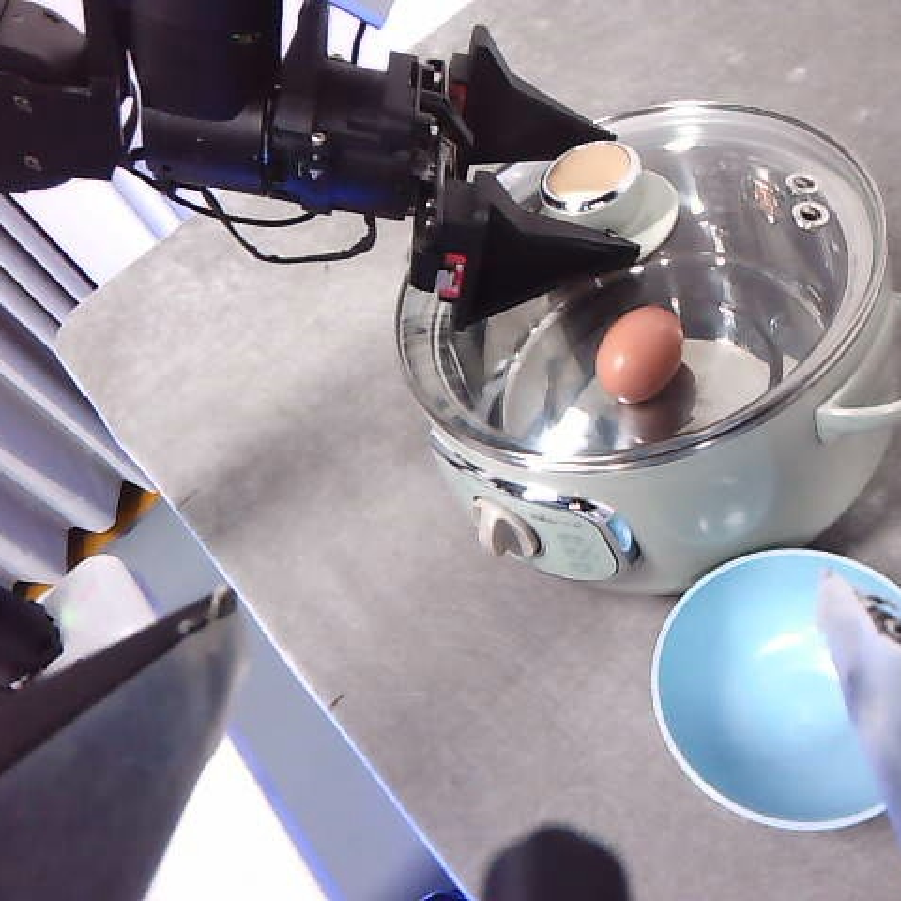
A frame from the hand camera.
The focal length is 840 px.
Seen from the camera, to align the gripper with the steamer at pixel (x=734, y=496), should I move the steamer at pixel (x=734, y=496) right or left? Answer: left
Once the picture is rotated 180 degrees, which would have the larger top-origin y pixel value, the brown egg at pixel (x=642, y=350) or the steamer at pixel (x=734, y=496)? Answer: the brown egg
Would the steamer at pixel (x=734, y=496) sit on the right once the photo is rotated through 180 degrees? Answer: no
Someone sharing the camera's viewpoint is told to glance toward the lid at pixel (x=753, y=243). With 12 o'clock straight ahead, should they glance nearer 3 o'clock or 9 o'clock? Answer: 3 o'clock
